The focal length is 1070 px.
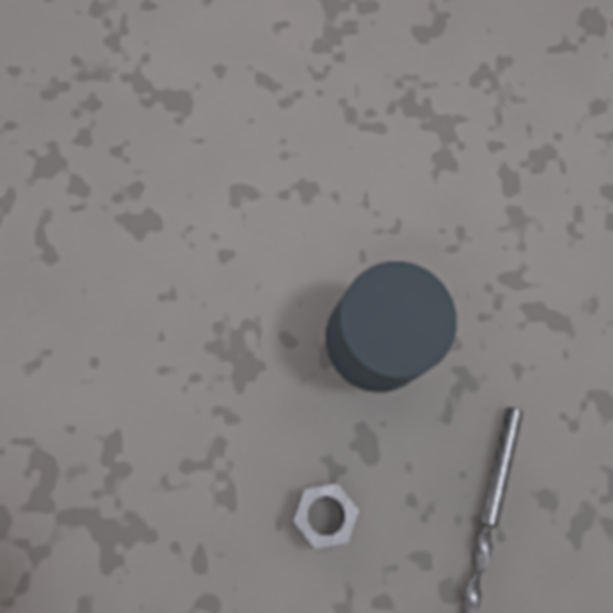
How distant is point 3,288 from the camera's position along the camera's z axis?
0.822 feet

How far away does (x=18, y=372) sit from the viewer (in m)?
0.25

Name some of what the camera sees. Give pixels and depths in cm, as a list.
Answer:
- nut [344,507]: 24.3 cm
- cylinder [390,326]: 23.1 cm

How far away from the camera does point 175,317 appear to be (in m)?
0.25

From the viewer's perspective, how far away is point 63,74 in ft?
0.86

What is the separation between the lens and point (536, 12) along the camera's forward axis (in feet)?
0.92

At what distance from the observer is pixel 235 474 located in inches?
9.77
